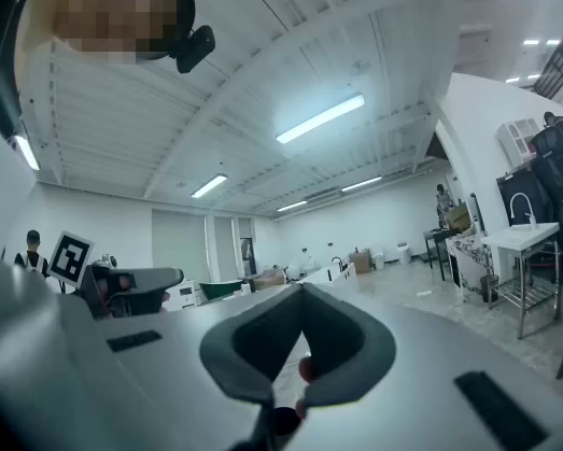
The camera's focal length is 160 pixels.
Query: I'm checking: pixel [421, 152] further than 15 ft from the camera?
[A] No
[B] Yes
Result: [A]
Query: Where along the depth axis is pixel [202, 278], counting from the camera?
[A] 32 ft
[B] 21 ft
[C] 13 ft
[D] 49 ft
Result: [C]
Query: Camera-to-pixel [234, 121] range?
[A] 8 ft
[B] 6 ft
Result: [B]
Query: In this picture, how far from the camera is pixel [239, 166]?
[A] 6 ft
[B] 9 ft
Result: [B]
Query: Compared with pixel [381, 157], is pixel [341, 283] farther from the camera?
[A] Yes
[B] No
Result: [B]
Query: Pixel [378, 87]: more than 3 ft from the lens or not?
[A] No
[B] Yes
Result: [B]
Query: Taking depth into account, what's the distance between pixel [381, 157] and pixel [202, 278]?
[A] 18 ft
[B] 28 ft
Result: [A]
